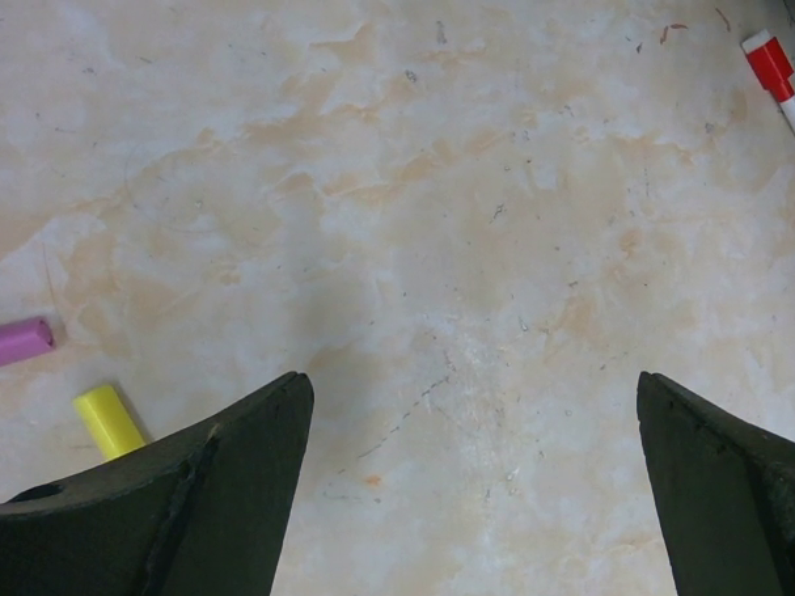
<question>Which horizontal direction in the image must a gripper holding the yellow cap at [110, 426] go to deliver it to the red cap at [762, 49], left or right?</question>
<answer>right</answer>
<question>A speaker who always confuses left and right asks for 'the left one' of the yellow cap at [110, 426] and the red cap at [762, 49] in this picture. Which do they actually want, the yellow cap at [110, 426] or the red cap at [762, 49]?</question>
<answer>the red cap</answer>
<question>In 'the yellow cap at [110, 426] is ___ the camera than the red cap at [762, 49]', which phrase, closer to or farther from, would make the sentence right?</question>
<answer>closer to</answer>
